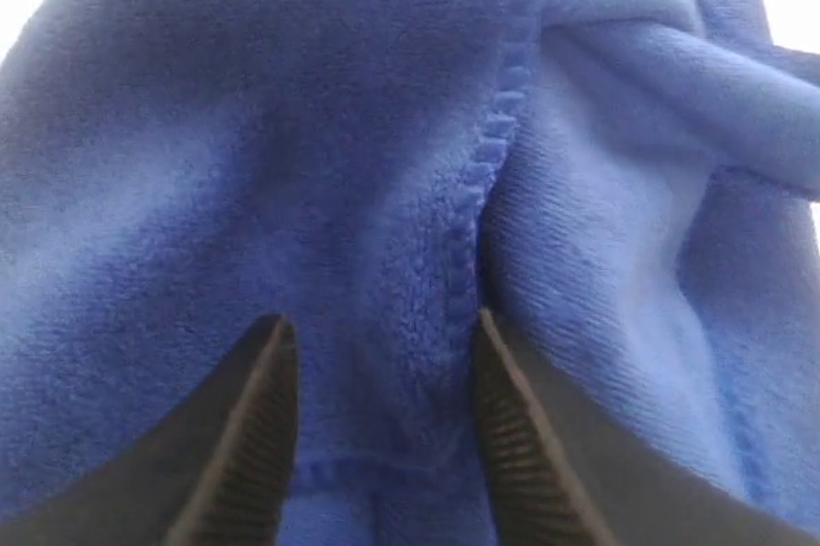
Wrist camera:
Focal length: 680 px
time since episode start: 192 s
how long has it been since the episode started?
192 seconds
how far away is the towel seen at (351, 130) from the camera in this shot
In cm, please.
roughly 12.8 centimeters
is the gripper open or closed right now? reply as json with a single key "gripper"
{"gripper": "open"}
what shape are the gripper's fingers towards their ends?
tapered, narrowing to a tip
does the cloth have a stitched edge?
yes, it does
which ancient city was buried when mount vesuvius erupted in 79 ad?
pompeii was buried by the eruption.
